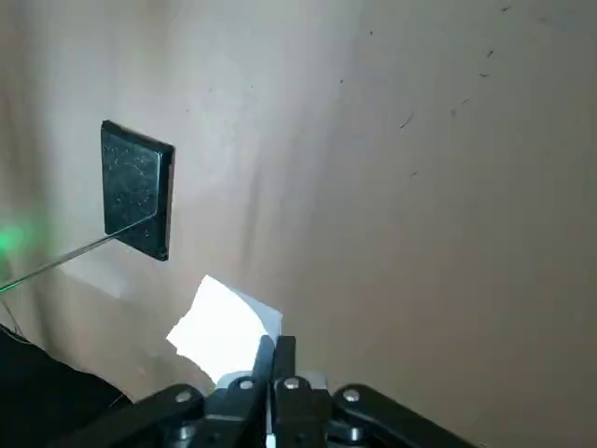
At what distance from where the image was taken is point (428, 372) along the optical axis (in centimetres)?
50.3

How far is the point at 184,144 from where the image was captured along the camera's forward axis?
1.717 ft

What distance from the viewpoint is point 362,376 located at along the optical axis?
55.3 centimetres

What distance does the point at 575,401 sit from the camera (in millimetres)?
436

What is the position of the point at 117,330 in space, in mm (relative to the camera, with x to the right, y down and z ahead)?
(-397, 229, 780)

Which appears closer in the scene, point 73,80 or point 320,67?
point 320,67

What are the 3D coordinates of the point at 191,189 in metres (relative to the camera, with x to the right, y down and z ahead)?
(-0.164, -0.054, 0.549)

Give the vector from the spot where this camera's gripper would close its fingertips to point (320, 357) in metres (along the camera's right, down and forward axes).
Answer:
(0.041, 0.156, 0.418)

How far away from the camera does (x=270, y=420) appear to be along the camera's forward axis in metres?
0.117

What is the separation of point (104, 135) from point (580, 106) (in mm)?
606

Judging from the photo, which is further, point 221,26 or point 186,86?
point 186,86

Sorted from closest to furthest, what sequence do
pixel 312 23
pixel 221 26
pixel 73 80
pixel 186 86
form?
pixel 312 23 → pixel 221 26 → pixel 186 86 → pixel 73 80

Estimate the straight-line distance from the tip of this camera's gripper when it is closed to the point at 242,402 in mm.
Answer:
58

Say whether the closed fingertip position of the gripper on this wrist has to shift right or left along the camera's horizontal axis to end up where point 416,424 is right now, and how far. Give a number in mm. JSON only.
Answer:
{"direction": "right", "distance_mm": 38}

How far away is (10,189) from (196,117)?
0.520 meters

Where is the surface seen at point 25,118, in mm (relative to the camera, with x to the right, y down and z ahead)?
(-490, -192, 640)

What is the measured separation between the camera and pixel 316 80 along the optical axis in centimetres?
41.5

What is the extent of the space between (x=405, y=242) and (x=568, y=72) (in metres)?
0.229

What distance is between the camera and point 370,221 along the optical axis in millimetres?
454

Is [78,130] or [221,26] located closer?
[221,26]

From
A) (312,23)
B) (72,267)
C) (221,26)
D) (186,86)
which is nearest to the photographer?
(312,23)

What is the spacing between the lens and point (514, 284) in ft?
1.352

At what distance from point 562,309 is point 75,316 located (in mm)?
928

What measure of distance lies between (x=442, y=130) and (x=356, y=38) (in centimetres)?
13.3

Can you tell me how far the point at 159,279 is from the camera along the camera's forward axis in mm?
659

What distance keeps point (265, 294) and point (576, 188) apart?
418mm

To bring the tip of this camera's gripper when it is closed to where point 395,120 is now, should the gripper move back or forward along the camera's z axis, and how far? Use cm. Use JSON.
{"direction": "forward", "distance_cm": 24.2}
